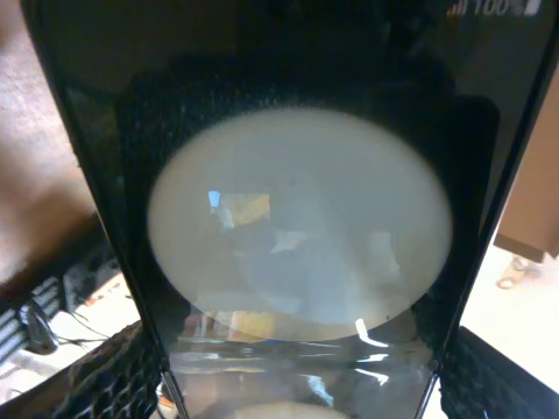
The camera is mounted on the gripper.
Operator: Give me the depth of the surface at [288, 340]. A rough figure will do.
Robot: About 4 inches
Operator: Determine the distance from the surface at [189, 374] to the surface at [380, 370]. A rough figure will do.
Robot: About 2 inches
Operator: what is distance of the surface at [120, 149] to the camera
A rough figure will do.
Robot: About 3 inches
Operator: What distance separates the surface at [380, 370] from the camera? A rough figure will do.
Robot: About 4 inches
Operator: Which of the surface at [373, 170] and the surface at [521, 187] is at the front, depth-wise?
Robot: The surface at [373, 170]
Operator: How far from the surface at [288, 340] is the surface at [521, 187]? A rough figure will do.
Robot: About 35 inches
Operator: How much distance separates the camera from the surface at [393, 203]? A rough figure will do.
Robot: About 3 inches
